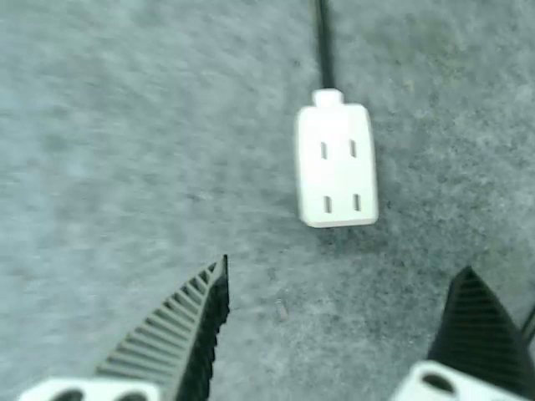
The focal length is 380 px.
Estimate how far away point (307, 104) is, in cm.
17.3
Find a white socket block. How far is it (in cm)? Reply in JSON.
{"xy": [336, 167], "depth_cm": 15.3}
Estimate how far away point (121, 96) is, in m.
0.173
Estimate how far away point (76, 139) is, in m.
0.174
